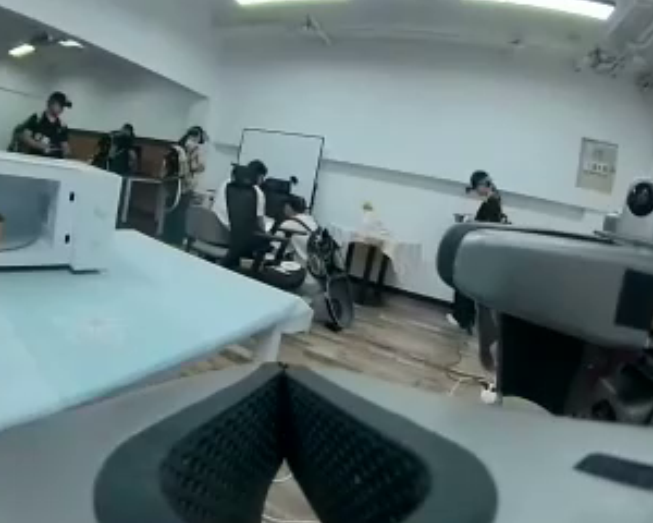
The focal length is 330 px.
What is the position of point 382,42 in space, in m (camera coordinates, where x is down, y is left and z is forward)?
(-2.570, -0.729, 3.388)

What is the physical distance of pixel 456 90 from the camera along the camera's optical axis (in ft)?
10.81

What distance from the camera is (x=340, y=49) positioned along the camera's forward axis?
3517mm

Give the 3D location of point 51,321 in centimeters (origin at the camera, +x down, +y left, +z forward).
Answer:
(12.9, 49.2, 48.4)

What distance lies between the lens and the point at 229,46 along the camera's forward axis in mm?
3854

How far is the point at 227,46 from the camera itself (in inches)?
152.19

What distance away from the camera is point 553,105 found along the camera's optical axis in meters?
3.06

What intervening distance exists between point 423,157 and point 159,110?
3553mm

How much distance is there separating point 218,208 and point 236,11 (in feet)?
9.81

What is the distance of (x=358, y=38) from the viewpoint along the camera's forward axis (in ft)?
11.29

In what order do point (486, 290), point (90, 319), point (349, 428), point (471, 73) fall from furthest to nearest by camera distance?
point (471, 73) > point (90, 319) > point (486, 290) > point (349, 428)

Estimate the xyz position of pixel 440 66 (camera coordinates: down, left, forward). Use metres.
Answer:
(-2.164, -1.364, 3.284)

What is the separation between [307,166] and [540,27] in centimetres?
304.7

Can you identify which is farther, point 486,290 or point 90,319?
point 90,319

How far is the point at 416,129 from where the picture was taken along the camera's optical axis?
11.433 ft

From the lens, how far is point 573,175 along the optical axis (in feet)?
10.30

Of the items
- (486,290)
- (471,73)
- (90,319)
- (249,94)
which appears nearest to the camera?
(486,290)

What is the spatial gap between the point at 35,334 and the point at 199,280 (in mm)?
483

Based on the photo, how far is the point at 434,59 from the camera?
10.781ft

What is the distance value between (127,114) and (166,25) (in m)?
1.60

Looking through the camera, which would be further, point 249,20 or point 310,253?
point 249,20

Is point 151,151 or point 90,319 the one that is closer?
point 90,319

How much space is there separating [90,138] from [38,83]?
1734mm
